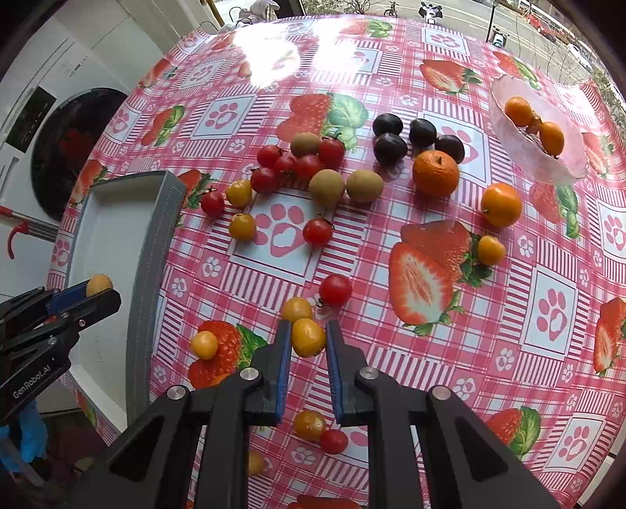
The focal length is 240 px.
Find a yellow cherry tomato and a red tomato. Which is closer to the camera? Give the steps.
Yellow cherry tomato: pixel (307, 334), depth ≈ 11.1 cm
Red tomato: pixel (333, 441), depth ≈ 13.5 cm
Comparison: 11.1 < 13.5
Answer: yellow cherry tomato
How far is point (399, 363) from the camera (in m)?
0.151
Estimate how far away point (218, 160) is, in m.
0.223
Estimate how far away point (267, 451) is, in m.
0.159
